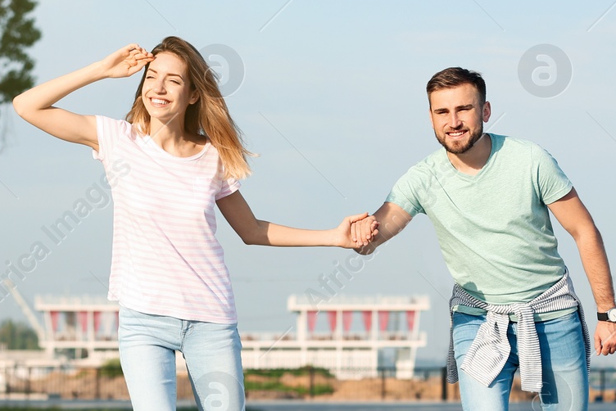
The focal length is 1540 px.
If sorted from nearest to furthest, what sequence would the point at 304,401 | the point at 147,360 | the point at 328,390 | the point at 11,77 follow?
the point at 147,360 < the point at 11,77 < the point at 304,401 < the point at 328,390

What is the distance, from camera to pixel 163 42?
18.0ft

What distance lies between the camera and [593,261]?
5.82 m

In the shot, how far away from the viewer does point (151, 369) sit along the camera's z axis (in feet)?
17.2

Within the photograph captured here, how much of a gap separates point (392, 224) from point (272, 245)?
513 mm

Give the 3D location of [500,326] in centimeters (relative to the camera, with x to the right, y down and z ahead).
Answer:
(72, 45, 573)

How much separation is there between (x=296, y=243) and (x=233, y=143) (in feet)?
1.60

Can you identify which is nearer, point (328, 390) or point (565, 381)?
point (565, 381)

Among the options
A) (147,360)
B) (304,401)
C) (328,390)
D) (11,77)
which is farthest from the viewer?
(328,390)

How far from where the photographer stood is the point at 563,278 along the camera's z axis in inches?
232

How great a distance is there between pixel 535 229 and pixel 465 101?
1.81ft

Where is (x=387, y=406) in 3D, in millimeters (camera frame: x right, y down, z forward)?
(1959, 4935, 37549)

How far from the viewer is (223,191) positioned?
5.50m

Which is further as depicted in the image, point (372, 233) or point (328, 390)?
point (328, 390)

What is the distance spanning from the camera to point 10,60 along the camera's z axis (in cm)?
2386

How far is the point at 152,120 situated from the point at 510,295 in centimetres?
149

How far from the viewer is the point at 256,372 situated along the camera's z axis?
75.9 meters

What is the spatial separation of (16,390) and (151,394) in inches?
2406

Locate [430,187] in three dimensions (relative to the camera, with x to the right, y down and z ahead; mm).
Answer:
(473, -71, 5920)

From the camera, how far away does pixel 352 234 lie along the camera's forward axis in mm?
5767

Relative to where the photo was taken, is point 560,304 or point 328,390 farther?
point 328,390

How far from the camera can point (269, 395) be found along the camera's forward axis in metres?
55.3

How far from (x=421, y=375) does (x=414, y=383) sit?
15.6ft
